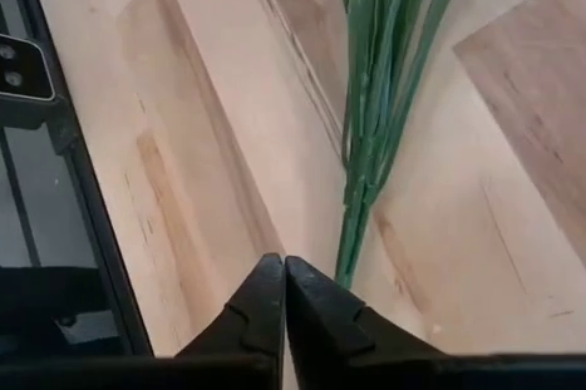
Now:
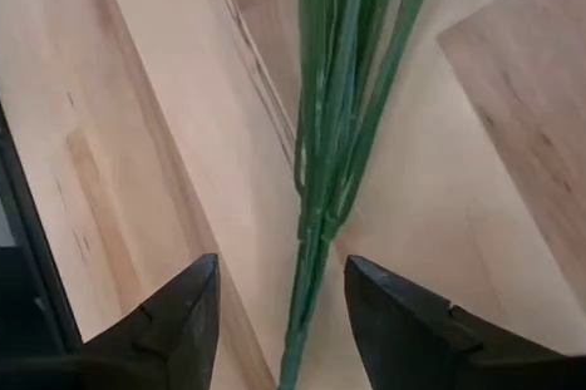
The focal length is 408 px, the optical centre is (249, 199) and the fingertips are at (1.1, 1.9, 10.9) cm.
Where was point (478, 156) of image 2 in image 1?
[487, 135]
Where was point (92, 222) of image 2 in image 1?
[156, 209]
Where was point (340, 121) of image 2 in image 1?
[379, 110]
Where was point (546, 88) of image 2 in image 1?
[537, 82]
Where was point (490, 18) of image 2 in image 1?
[492, 32]
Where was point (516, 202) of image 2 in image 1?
[518, 170]
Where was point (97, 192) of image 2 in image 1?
[163, 184]
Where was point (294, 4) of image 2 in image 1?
[342, 21]
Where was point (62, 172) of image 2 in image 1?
[130, 167]
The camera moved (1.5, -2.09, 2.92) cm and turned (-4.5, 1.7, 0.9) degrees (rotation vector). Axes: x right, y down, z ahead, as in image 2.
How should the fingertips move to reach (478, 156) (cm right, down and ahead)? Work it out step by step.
Match in image 1: (487, 135)
Lens distortion: small
Corrected for the turn = (487, 135) rotated by (4.5, -1.7, -0.9) degrees = (473, 99)
Parallax in y = 99 - 156 = -57 px
Pixels from centre = 99 - 199 = -100 px
Depth = (focal length * move down - pixels from centre * move ahead) / parallax = (408 * (-2.09) - (-100) * 2.92) / (-57) = (-852.72 - (-292)) / (-57) = -560.72 / (-57) = 9.8 cm
Right of the camera = (x - centre x) * depth / focal length = (478 - 249) * 9.8 / 408 = 5.5 cm
Down from the camera = (y - centre y) * depth / focal length = (156 - 199) * 9.8 / 408 = -1.0 cm
Offset = (right, down, depth) - fingertips = (5.5, -1.0, 9.8) - (1.1, 1.9, 10.9) = (4.4, -2.9, -1.1) cm
Between the fingers? no
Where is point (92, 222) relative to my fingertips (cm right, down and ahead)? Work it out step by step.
Match in image 1: (156, 209)
Lens distortion: small
Corrected for the turn = (156, 209) rotated by (4.5, -1.7, -0.9) degrees = (143, 178)
Parallax in x = 143 - 92 = 51 px
Pixels from centre = 143 - 249 = -106 px
Depth = (focal length * move right - pixels from centre * move ahead) / parallax = (408 * 1.5 - (-106) * 2.92) / 51 = (612 - (-309.52)) / 51 = 921.52 / 51 = 18.1 cm
Right of the camera = (x - centre x) * depth / focal length = (92 - 249) * 18.1 / 408 = -7.0 cm
Down from the camera = (y - centre y) * depth / focal length = (222 - 199) * 18.1 / 408 = 1.0 cm
Offset = (right, down, depth) - fingertips = (-7.0, 1.0, 18.1) - (1.1, 1.9, 10.9) = (-8.1, -0.9, 7.2) cm
Between the fingers? no
